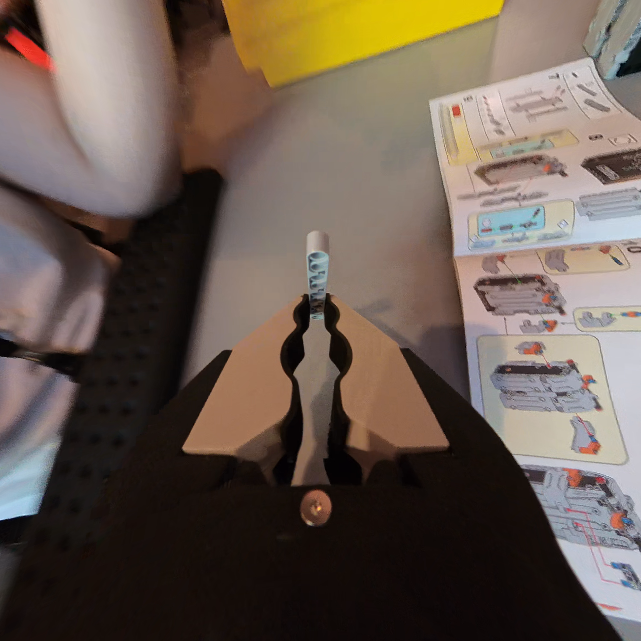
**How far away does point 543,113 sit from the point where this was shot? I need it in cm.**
around 21.6 centimetres

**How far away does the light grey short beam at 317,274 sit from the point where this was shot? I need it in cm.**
around 11.7 centimetres

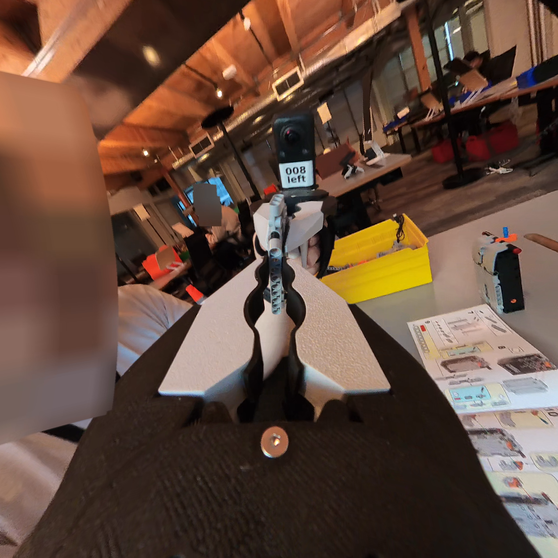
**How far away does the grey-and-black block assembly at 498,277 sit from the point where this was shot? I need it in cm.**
around 34.2 centimetres

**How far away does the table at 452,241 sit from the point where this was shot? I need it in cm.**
around 59.7 centimetres

